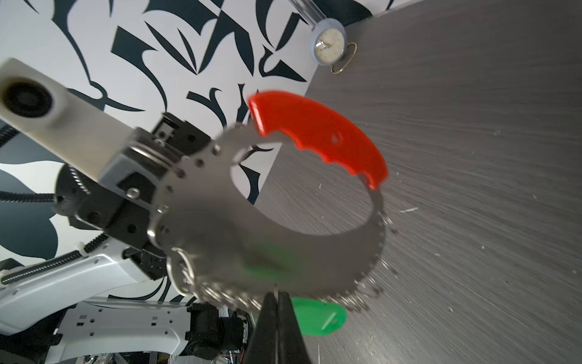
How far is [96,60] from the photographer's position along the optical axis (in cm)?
44.5

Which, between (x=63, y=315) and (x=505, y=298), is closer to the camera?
(x=505, y=298)

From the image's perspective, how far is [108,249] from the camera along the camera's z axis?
0.246m

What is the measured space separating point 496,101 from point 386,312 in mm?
279

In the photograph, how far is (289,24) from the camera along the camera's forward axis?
2.018ft

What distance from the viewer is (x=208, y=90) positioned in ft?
1.876

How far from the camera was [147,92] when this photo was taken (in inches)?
19.98

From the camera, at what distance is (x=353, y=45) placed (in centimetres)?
51.9

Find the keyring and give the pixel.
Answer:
(182, 268)

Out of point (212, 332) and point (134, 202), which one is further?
point (212, 332)

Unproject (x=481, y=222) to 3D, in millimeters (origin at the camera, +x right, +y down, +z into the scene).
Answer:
(206, 41, 237)

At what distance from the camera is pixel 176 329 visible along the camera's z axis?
0.374 metres

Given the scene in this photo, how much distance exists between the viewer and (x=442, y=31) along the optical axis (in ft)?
1.142

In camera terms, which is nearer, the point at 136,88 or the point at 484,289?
the point at 484,289

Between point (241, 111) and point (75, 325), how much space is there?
22.01 inches

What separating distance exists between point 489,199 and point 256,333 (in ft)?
0.937

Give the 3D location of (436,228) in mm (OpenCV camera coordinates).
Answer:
(179, 54, 266)

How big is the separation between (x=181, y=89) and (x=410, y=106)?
53.9cm
